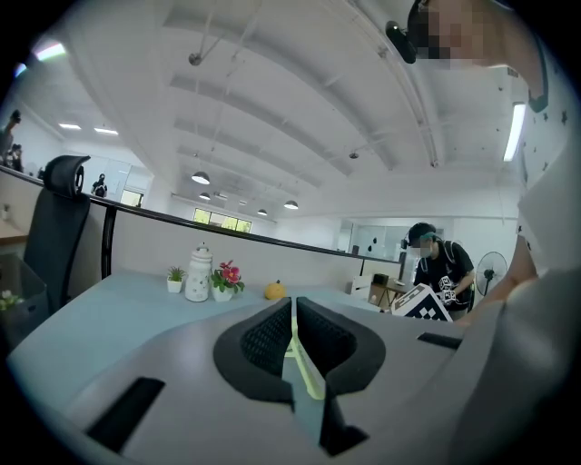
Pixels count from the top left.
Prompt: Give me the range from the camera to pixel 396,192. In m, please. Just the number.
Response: 3.085

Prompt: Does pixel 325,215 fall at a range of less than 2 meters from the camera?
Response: no

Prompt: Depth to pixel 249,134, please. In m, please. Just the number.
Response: 3.192

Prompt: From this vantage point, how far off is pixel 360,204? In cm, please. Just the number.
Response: 391.0

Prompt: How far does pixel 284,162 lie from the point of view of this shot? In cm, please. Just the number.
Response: 428.4

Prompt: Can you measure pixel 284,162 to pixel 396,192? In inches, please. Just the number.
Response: 138.1

